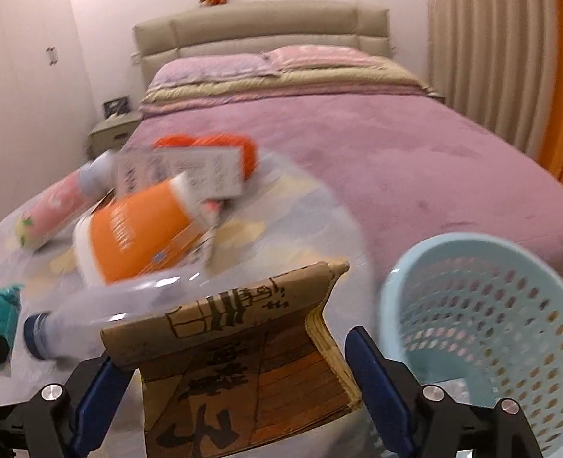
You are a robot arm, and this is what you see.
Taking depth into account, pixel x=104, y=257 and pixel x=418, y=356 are 42.4cm apart.
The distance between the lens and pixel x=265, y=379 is 10.1cm.
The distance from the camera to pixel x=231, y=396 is 9.7cm.
